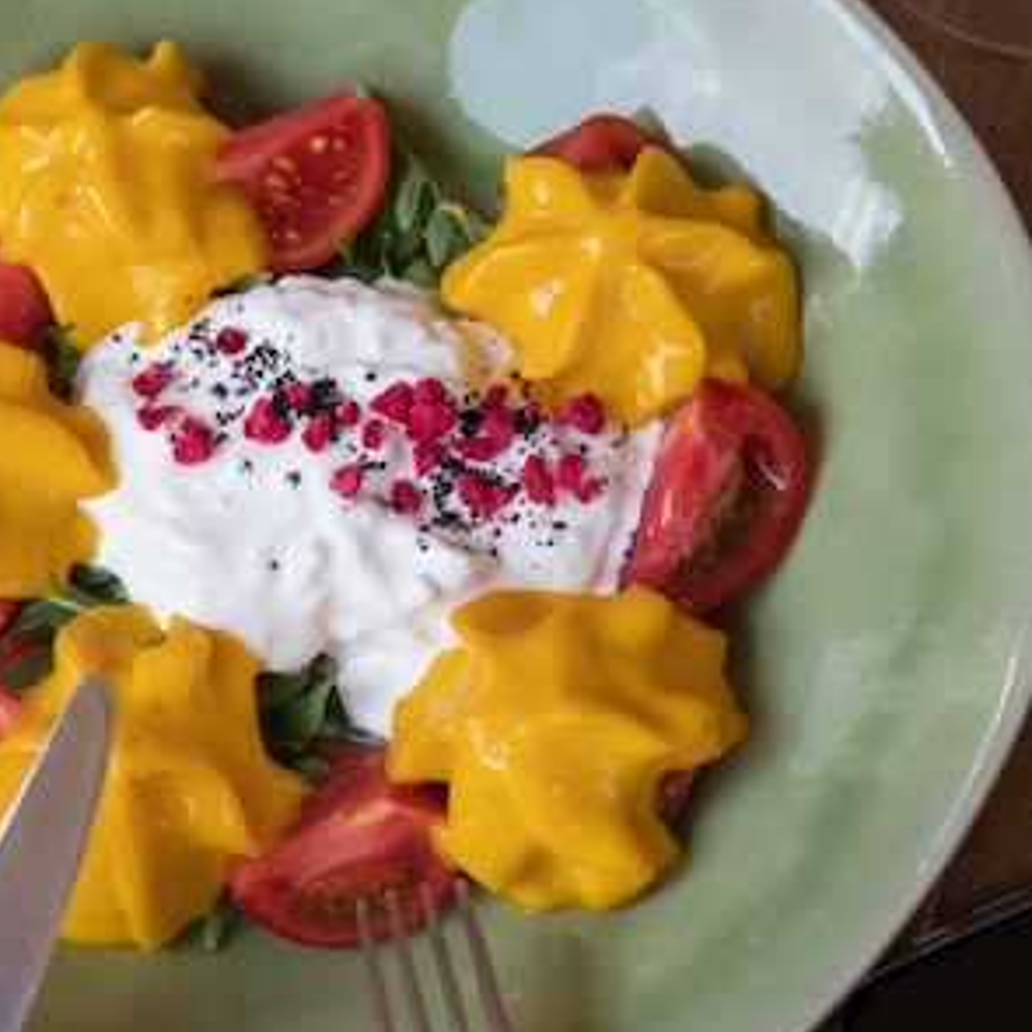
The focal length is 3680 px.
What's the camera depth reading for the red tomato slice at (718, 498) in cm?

59 cm

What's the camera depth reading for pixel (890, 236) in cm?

60 cm

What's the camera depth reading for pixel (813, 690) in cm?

59 cm

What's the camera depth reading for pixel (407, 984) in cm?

56 cm

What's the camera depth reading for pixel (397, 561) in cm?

59 cm

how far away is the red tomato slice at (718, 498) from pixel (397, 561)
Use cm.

5 cm

